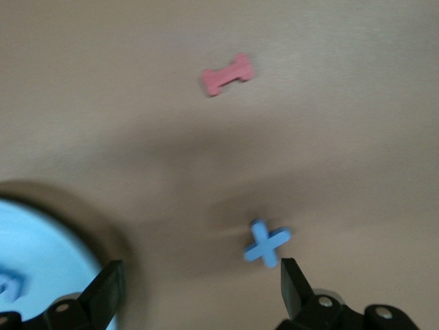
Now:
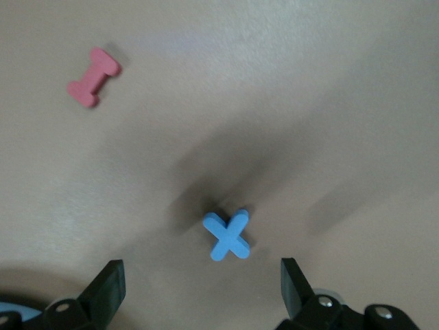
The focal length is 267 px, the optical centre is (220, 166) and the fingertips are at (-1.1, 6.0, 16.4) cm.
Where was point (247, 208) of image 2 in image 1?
[291, 228]
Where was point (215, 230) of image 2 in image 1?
[258, 236]
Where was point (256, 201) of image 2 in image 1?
[301, 226]
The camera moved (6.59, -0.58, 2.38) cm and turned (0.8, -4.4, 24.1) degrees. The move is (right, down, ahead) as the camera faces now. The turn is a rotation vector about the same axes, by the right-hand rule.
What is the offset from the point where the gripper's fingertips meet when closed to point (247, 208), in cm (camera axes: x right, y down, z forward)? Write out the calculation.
Match in image 1: (291, 228)
Lens distortion: small
With the camera's turn undone = (291, 228) rotated by (-0.8, 4.4, -24.1) degrees = (334, 194)
Shift in x = 334 - 247 = 87 px
Pixels from centre = 334 - 220 = 114 px
Depth = (focal length * move right - pixels from centre * move ahead) / shift = (267 * 6.59 - 114 * 2.38) / 87 = (1759.53 - 271.32) / 87 = 1488.21 / 87 = 17.1 cm
Right of the camera = (x - centre x) * depth / focal length = (247 - 220) * 17.1 / 267 = 1.7 cm
Down from the camera = (y - centre y) * depth / focal length = (208 - 166) * 17.1 / 267 = 2.7 cm
From the fingertips = (right, down, depth) - fingertips = (1.7, 2.7, 17.1) - (-1.1, 6.0, 16.4) = (2.8, -3.3, 0.7) cm
Between the fingers? no
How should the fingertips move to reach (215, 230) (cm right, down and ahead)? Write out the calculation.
Match in image 1: (258, 236)
Lens distortion: small
With the camera's turn undone = (258, 236) rotated by (-0.8, 4.4, -24.1) degrees = (306, 215)
Shift in x = 306 - 215 = 91 px
Pixels from centre = 306 - 220 = 86 px
Depth = (focal length * move right - pixels from centre * move ahead) / shift = (267 * 6.59 - 86 * 2.38) / 91 = (1759.53 - 204.68) / 91 = 1554.85 / 91 = 17.1 cm
Right of the camera = (x - centre x) * depth / focal length = (215 - 220) * 17.1 / 267 = -0.3 cm
Down from the camera = (y - centre y) * depth / focal length = (230 - 166) * 17.1 / 267 = 4.1 cm
From the fingertips = (right, down, depth) - fingertips = (-0.3, 4.1, 17.1) - (-1.1, 6.0, 16.4) = (0.8, -1.9, 0.7) cm
Between the fingers? maybe
